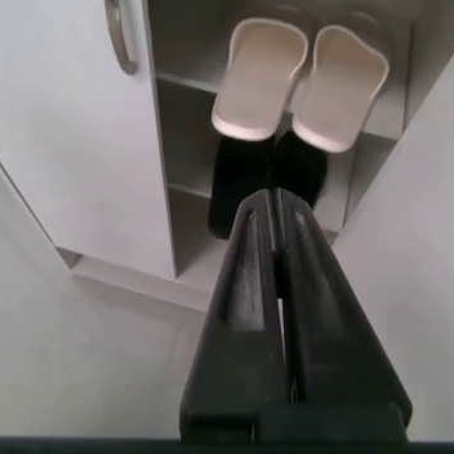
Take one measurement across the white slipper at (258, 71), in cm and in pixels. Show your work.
True size ~ 8.5 cm
Endpoints: (228, 64), (295, 81)
Size in pixels = sqrt((295 - 228)**2 + (81 - 64)**2) = 69 px
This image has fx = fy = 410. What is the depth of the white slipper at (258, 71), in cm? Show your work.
Depth = focal length * true size / size in pixels = 410 * 8.5 / 69 = 50.5 cm
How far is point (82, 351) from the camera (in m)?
1.033
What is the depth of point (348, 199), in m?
0.664
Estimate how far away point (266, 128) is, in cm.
46.3
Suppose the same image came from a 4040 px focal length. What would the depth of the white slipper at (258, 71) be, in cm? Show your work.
Depth = focal length * true size / size in pixels = 4040 * 8.5 / 69 = 497.7 cm
